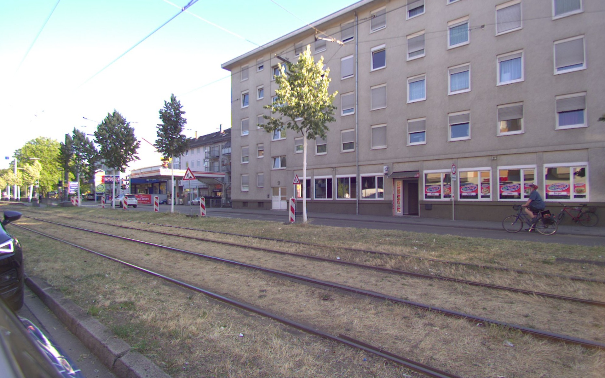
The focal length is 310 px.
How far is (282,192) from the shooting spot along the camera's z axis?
2772cm

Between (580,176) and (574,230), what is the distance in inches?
268

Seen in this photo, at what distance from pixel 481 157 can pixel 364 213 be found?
26.5ft

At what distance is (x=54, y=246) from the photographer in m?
8.53

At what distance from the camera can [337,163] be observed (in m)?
24.0

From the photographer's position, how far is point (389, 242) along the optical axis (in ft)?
29.5

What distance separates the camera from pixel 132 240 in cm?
982

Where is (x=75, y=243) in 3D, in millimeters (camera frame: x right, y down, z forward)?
(-6598, 1618, 9328)

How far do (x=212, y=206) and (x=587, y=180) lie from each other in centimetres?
3303

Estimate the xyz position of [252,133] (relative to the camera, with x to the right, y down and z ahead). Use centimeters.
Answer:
(-435, -508, 3026)

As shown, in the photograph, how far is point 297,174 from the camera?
87.3ft

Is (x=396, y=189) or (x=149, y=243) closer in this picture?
(x=149, y=243)

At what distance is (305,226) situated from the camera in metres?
12.6

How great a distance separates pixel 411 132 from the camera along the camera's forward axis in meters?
20.4

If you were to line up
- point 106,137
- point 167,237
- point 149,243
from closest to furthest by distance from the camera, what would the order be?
point 149,243, point 167,237, point 106,137

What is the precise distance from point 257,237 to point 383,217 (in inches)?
489

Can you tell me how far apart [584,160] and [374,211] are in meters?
11.2

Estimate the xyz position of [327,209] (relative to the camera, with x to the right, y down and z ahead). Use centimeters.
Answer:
(232, 161, 2448)

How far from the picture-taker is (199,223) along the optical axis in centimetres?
1585

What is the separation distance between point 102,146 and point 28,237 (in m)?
16.7

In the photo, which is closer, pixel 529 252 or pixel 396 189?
pixel 529 252

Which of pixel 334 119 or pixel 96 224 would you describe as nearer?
pixel 334 119

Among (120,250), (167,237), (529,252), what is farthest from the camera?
(167,237)
